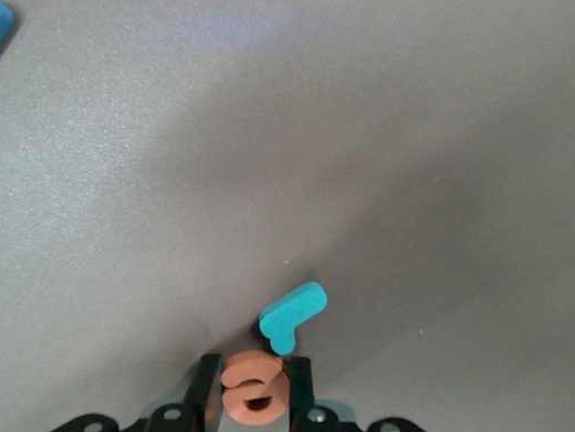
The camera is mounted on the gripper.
**Question:** Find out if pixel (70, 294) is farther than 30 cm from the camera
Return a boolean.
**Answer:** False

**Question:** Pixel (535, 376) is how far from the camera (centimeters)? No need to be exact.
**Answer:** 17

**Question:** Work out how far pixel (127, 278) is from the camera's viewpoint. I need it in centimeters. No need to be exact.
**Answer:** 15

